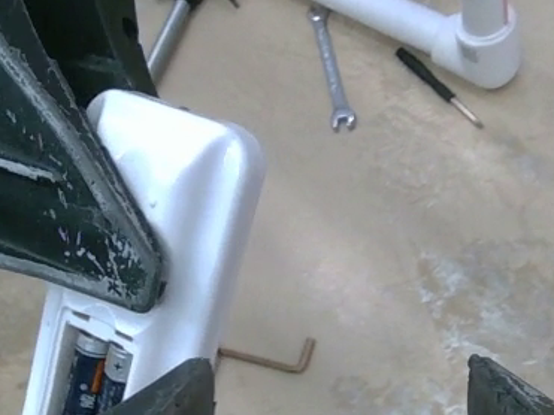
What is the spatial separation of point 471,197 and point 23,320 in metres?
0.304

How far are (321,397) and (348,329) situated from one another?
0.041m

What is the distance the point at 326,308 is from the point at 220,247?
0.736ft

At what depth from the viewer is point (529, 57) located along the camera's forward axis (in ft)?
1.271

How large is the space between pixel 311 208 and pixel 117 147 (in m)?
0.249

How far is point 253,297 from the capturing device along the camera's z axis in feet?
1.277

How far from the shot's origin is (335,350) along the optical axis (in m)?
0.355

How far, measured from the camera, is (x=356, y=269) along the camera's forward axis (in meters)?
0.371

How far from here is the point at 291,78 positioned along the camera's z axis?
45.1 cm

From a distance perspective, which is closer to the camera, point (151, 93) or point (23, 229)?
point (23, 229)

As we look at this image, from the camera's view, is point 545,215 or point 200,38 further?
point 200,38

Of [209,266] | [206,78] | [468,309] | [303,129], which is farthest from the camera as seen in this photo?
[206,78]

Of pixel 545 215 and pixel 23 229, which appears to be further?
pixel 545 215

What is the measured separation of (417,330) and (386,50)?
192 mm

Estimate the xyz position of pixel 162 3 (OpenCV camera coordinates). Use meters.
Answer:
(-0.087, -0.158, 0.531)

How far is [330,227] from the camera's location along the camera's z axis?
1.277 feet

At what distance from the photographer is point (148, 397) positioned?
113 mm

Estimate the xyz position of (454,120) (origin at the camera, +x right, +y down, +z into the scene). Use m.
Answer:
(0.108, -0.053, 0.388)

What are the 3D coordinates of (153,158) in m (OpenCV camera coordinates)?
(-0.028, -0.011, 0.155)

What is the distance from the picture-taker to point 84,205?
0.152 meters

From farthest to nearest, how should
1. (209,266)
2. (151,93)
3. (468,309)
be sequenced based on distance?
(468,309) > (151,93) > (209,266)

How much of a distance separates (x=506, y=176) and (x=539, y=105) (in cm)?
5.0

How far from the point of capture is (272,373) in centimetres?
36.3
